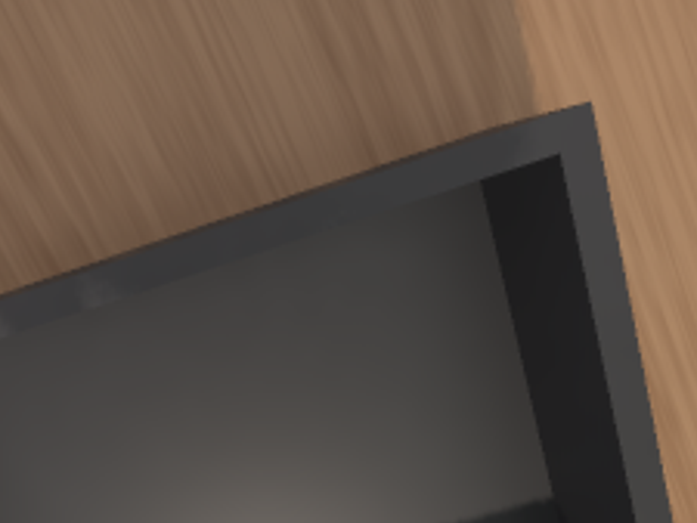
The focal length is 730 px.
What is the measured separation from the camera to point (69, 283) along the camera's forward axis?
14.4 centimetres

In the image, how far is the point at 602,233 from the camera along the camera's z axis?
0.16m

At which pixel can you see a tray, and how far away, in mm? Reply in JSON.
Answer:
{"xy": [249, 499], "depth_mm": 201}

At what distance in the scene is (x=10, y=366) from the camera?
0.606 ft

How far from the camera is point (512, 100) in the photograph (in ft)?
0.69

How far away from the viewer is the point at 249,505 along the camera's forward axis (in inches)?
7.90
